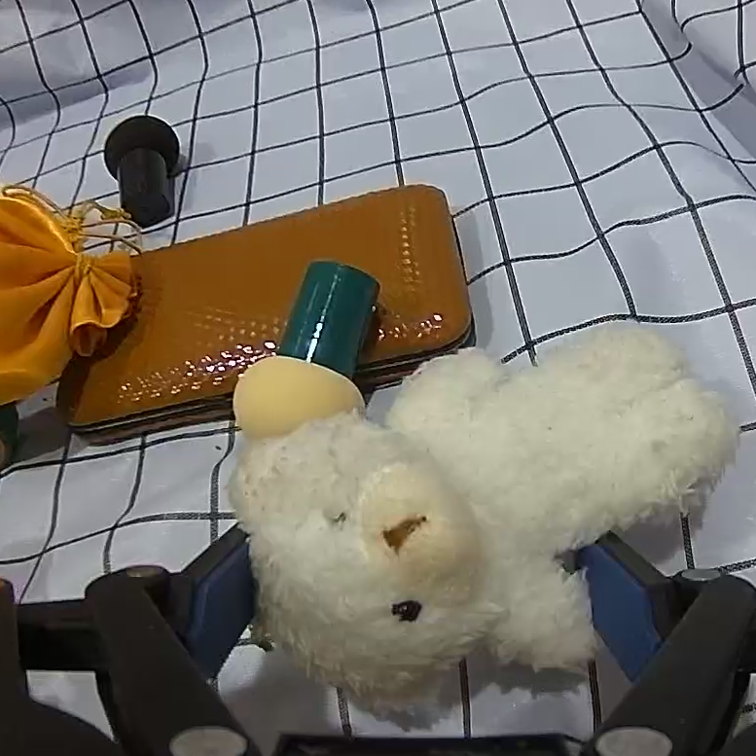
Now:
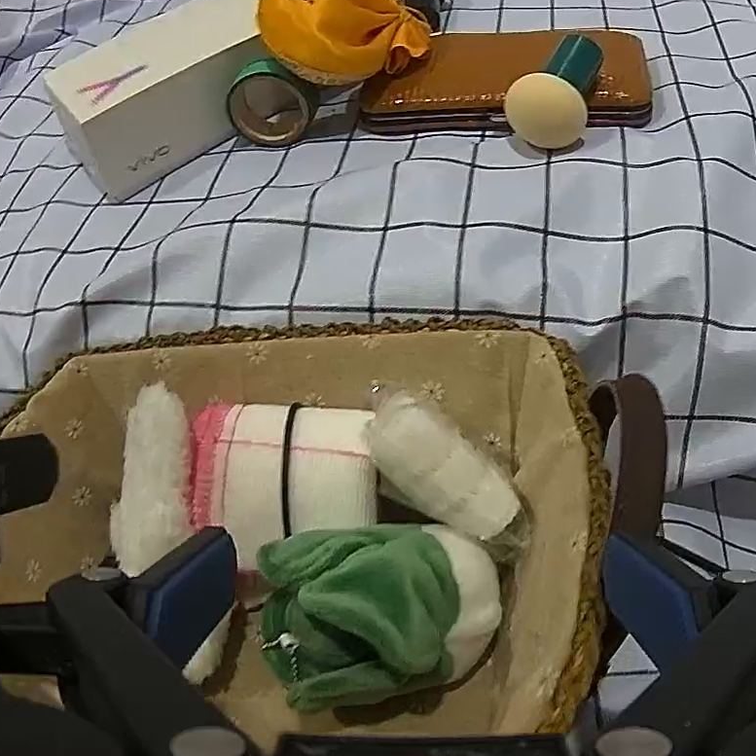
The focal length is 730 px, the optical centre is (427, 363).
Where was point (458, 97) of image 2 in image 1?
[184, 380]
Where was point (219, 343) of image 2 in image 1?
out of view
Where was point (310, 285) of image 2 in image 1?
hidden
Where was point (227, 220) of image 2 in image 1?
out of view
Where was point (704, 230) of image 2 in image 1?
hidden
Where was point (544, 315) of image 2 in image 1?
out of view
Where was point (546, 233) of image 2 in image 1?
hidden
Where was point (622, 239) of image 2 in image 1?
hidden
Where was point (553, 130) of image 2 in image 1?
hidden
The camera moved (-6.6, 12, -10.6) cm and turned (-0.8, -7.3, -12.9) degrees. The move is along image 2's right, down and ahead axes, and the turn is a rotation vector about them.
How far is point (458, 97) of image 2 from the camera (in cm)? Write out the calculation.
In image 1: (184, 380)
Lens distortion: too large to triangulate
Depth by eye ≈ 34.2 cm
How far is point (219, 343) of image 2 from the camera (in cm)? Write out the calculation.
In image 1: out of view, so can't triangulate
Depth by eye ≈ 29.8 cm
